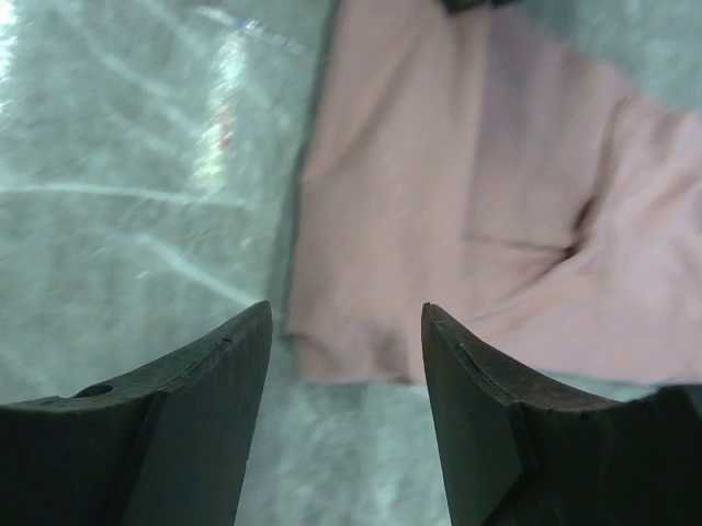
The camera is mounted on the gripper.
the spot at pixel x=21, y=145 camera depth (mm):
151
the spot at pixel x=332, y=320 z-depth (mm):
177
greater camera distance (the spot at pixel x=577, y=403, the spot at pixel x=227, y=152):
spot at pixel x=227, y=152
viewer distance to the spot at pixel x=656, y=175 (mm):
329
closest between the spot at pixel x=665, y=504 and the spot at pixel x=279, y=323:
spot at pixel x=665, y=504
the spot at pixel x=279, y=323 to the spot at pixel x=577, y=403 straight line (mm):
156
